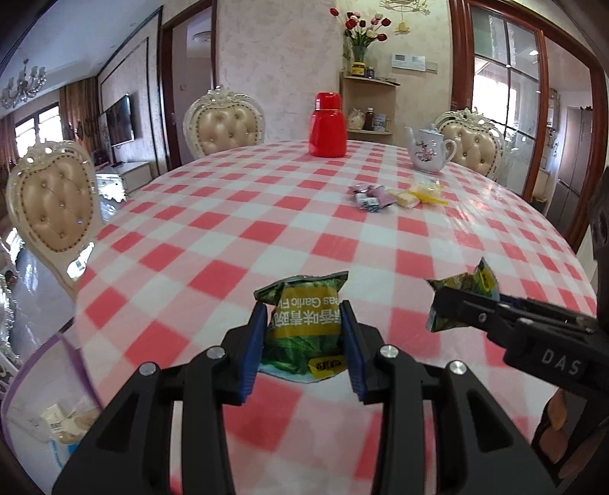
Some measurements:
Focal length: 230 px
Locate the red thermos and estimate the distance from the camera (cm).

(327, 126), 69.2 cm

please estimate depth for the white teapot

62.4 cm

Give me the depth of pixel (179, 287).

24.3 cm

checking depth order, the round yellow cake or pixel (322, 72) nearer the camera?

not in the image

